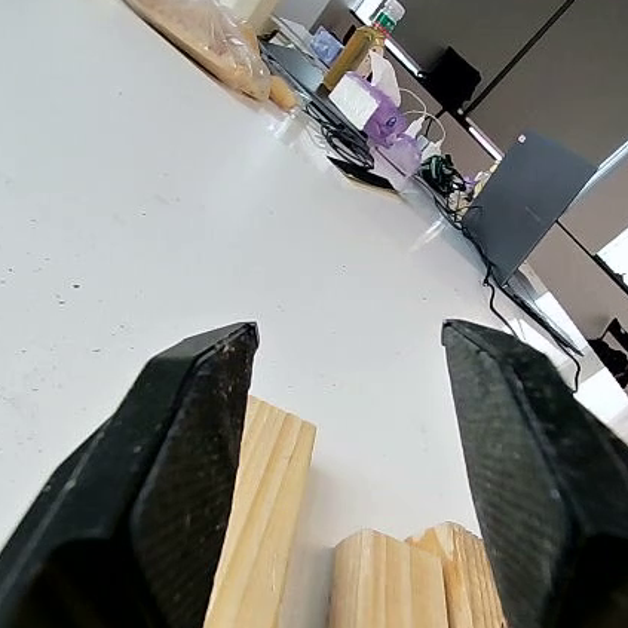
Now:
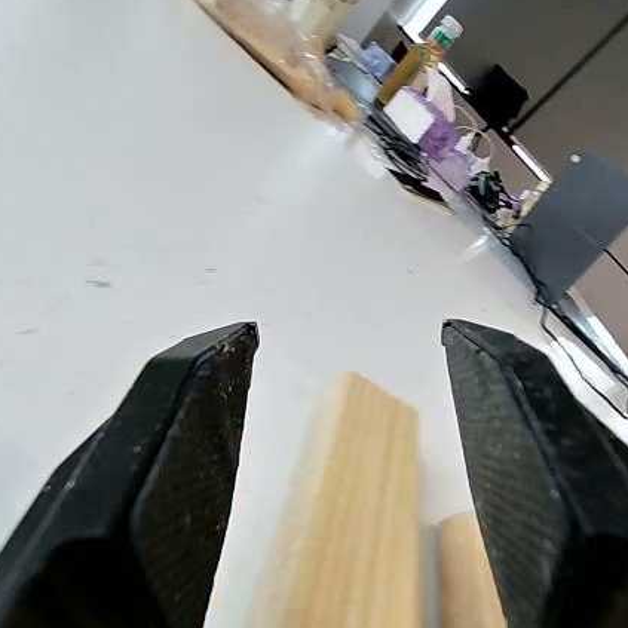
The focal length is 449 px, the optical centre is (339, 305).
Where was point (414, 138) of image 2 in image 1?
[360, 125]
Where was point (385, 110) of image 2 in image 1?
[330, 97]
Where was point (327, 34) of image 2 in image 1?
[264, 20]
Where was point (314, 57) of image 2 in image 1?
[242, 43]
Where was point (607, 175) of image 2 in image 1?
[551, 155]
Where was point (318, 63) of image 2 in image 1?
[248, 49]
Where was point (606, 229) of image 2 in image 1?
[551, 207]
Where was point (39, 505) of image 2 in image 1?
on the gripper
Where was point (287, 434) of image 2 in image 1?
hidden
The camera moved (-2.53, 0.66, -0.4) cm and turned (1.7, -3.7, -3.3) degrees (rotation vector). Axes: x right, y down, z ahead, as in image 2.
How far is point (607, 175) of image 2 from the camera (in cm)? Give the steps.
In image 1: (551, 155)
Lens distortion: small
Corrected for the turn = (551, 155) rotated by (-1.7, 3.7, 3.3) degrees = (594, 178)
Disparity in x = 594 - 607 = -13 px
Pixels from centre = 594 - 339 = 255 px
Depth = (focal length * move right - pixels from centre * move ahead) / disparity = (449 * (-2.53) - 255 * (-0.4)) / (-13) = (-1135.97 - (-102)) / (-13) = -1033.97 / (-13) = 79.5 cm
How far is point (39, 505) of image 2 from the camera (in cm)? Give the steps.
In image 1: it moves with the camera, so can't triangulate
Estimated depth: about 5.4 cm
